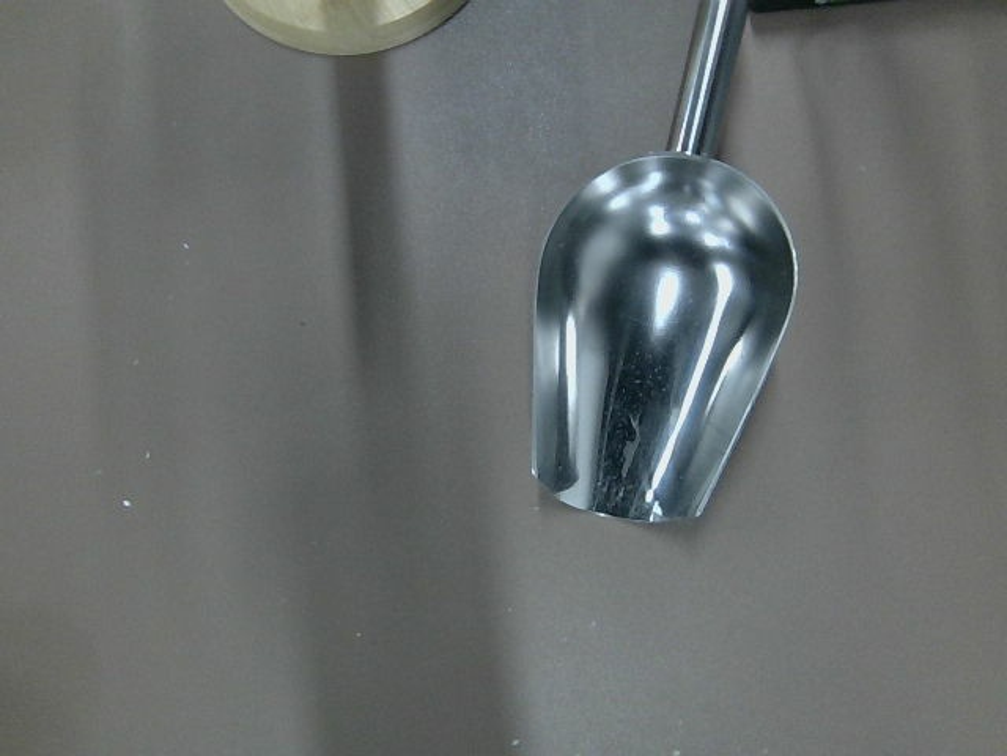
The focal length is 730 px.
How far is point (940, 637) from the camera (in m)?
0.301
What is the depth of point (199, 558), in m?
0.324
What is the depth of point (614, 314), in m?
0.292
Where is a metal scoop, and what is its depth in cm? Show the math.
Position in the image: (669, 266)
Edge pixels: (550, 235), (795, 278)
Size in pixels = √((795 - 550)² + (278 - 235)²) = 249 px
Actual size ≈ 9.4 cm
Depth = focal length · actual size / size in pixels = 730 · 9.4 / 249 = 27.6 cm
